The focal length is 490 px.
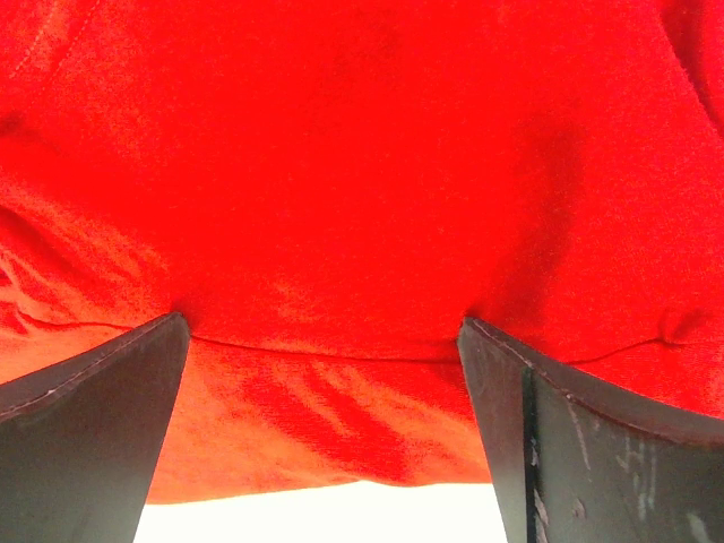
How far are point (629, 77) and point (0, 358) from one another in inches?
8.16

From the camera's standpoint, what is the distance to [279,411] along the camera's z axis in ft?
0.522

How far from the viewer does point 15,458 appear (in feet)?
0.236

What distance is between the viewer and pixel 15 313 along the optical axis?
0.151 metres

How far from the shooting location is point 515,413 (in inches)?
4.36

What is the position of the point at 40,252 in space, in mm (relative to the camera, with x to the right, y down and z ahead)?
(-92, -5, 135)

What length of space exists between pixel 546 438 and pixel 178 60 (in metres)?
0.113

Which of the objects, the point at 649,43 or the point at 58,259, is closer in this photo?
the point at 649,43

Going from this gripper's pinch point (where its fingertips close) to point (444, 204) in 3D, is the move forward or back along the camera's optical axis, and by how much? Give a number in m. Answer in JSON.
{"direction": "back", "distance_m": 0.022}

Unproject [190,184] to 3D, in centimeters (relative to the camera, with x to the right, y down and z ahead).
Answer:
(-4.5, -2.3, 12.5)

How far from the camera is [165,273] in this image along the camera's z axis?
0.450 ft

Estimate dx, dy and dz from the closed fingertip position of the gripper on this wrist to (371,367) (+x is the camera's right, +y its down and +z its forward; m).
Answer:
(0.014, 0.013, 0.003)

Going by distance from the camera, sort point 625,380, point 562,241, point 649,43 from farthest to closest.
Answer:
point 625,380 → point 562,241 → point 649,43

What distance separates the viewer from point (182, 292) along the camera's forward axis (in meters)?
0.141

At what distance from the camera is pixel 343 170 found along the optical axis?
123mm

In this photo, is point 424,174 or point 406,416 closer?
point 424,174

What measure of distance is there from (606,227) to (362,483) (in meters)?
0.132

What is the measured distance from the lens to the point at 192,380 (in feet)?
0.519

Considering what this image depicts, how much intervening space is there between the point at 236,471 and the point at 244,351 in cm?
6.1

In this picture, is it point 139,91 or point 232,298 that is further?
point 232,298

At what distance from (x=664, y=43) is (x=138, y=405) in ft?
0.470

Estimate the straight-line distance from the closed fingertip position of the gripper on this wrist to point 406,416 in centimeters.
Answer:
4.1

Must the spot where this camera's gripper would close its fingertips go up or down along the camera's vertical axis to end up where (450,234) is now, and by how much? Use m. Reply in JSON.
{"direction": "up", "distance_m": 0.027}

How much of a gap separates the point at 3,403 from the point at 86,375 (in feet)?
0.052

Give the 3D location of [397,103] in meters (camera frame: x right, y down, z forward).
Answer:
(0.008, -0.040, 0.115)

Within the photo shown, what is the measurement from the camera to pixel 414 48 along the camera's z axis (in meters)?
0.109

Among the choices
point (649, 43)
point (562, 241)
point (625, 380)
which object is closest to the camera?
point (649, 43)
